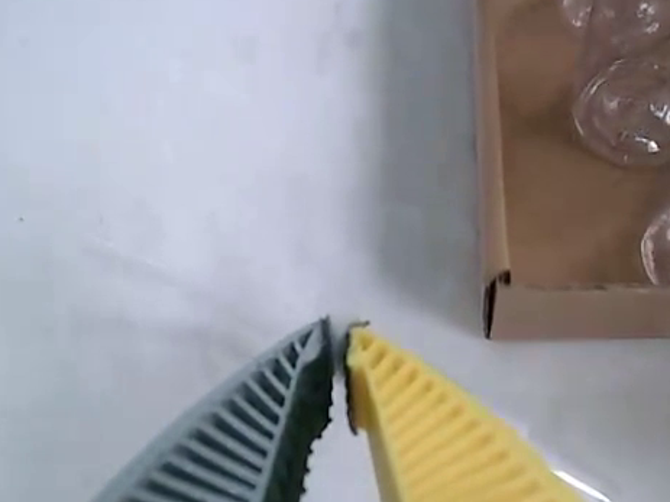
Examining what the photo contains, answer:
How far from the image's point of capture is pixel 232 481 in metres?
0.09

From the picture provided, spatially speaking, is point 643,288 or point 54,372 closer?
point 643,288

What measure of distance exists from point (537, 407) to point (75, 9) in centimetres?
22.4

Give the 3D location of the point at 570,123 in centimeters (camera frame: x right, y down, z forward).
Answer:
(7.4, -4.0, 19.9)

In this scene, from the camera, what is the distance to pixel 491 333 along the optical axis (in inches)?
6.80

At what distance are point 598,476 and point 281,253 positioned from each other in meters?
0.11

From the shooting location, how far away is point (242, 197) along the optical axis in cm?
21.3

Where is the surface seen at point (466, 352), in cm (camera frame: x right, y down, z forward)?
(3.6, 2.8, 17.9)

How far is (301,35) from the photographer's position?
235 millimetres

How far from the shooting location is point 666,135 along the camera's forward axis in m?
0.19

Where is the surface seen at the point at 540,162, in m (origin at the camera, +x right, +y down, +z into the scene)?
(0.063, -0.027, 0.196)

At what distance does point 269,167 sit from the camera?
21.5 centimetres

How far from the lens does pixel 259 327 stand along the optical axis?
194 mm

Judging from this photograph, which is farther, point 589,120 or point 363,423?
point 589,120

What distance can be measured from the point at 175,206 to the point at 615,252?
0.449 ft

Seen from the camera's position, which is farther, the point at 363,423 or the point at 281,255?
the point at 281,255

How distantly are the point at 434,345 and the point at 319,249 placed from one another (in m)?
0.05

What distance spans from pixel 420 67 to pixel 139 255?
11.1cm

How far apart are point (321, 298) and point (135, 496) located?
111 mm

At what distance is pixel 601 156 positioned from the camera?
0.19m

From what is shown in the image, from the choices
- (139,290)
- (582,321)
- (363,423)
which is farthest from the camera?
(139,290)

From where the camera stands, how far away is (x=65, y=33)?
25.6 centimetres

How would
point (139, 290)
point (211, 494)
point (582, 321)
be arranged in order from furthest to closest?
point (139, 290) → point (582, 321) → point (211, 494)
